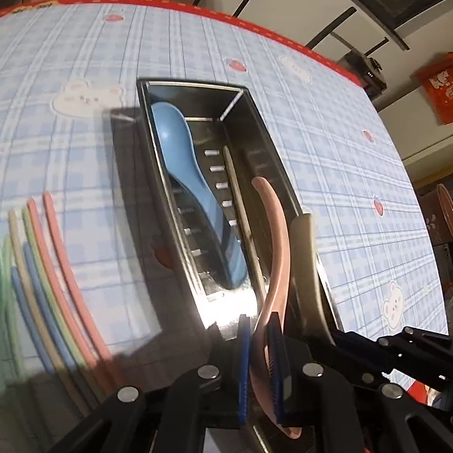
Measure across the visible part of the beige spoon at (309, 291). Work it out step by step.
True span ≈ 7.7 cm
Edges: (297, 217), (317, 337)
Apparent span = √((317 − 297)² + (337 − 217)²) = 122 px
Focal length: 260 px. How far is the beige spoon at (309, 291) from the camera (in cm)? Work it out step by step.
Depth = focal length × true span / apparent span = 260 × 7.7 / 122 = 16.4 cm
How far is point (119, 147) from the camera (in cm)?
15.7
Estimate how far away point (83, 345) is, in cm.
11.7
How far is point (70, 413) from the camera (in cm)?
10.0
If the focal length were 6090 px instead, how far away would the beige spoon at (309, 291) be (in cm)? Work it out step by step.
Depth = focal length × true span / apparent span = 6090 × 7.7 / 122 = 384.4 cm
